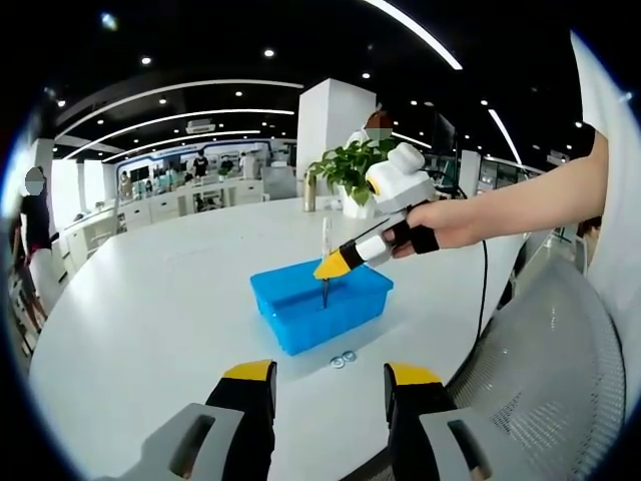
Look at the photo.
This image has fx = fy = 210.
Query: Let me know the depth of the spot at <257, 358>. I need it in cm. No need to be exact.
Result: 22 cm from the camera.
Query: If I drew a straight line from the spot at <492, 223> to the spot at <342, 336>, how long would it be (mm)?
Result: ~232 mm
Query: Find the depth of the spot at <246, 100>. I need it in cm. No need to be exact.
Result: The camera is 306 cm from the spot at <246, 100>.
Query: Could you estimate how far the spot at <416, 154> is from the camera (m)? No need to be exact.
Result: Around 0.21 m.
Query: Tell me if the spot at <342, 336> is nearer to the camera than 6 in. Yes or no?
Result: No.
